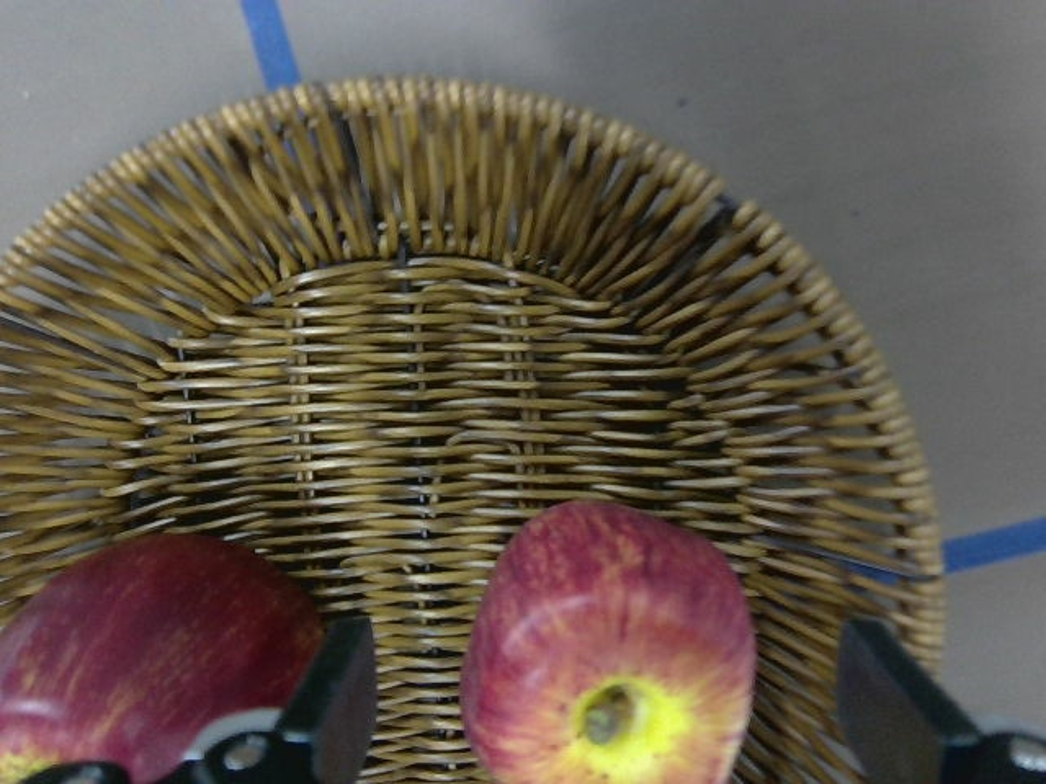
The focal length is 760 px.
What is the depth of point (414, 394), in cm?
19.7
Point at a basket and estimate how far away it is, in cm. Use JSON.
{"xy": [347, 325], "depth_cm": 19.5}
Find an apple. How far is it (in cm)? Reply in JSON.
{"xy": [608, 670], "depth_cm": 14.1}
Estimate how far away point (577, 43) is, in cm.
19.1
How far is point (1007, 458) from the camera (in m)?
0.203
